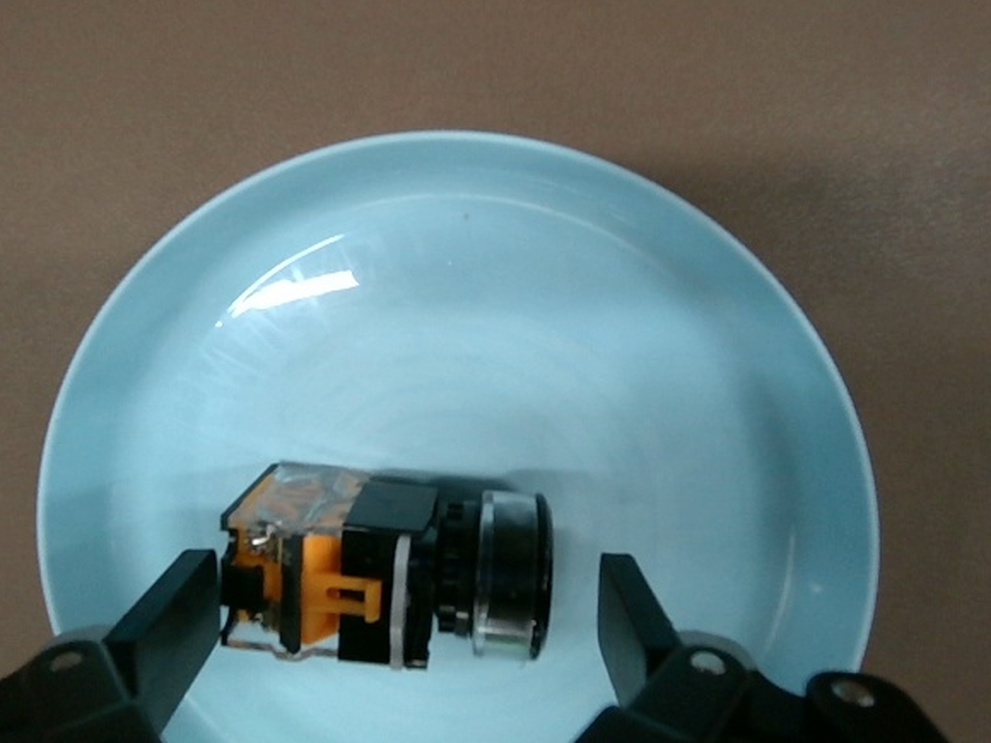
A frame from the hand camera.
(1) right of the claw: the blue plate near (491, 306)?
Solution: Yes.
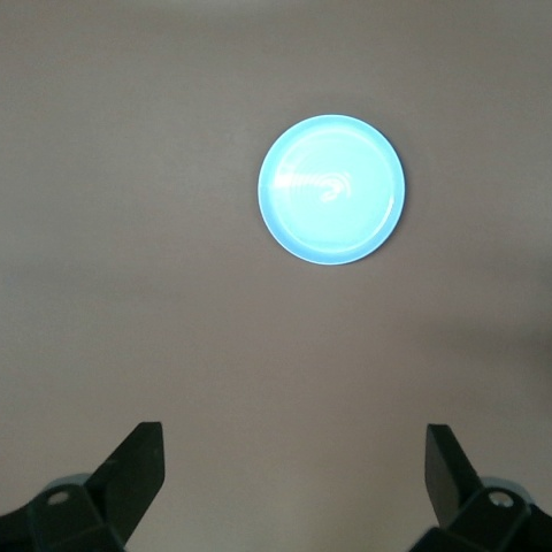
(2) right of the claw: the blue plate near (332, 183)?
Solution: Yes.
